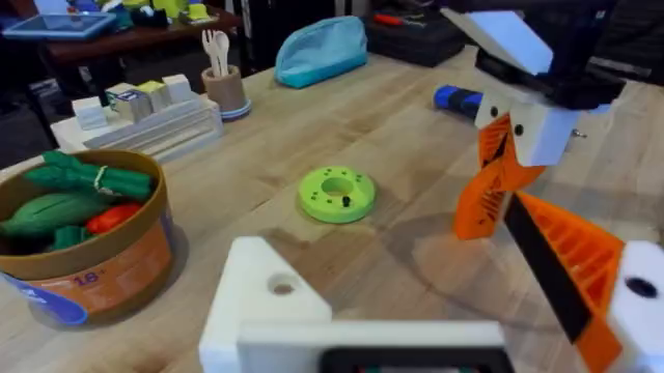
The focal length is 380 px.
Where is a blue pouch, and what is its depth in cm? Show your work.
Location: (324, 50)
Endpoints: (310, 25), (328, 77)
Size in pixels = √((328 - 310)² + (77 - 25)²) = 55 px
Real size ≈ 9.8 cm
Distance = focal length × real size / size in pixels = 380 × 9.8 / 55 = 67.7 cm
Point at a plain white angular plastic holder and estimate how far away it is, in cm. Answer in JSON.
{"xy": [271, 331], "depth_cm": 8.7}
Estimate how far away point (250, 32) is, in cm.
243.8
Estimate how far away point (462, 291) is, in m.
0.35
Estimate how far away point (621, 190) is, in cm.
46.7
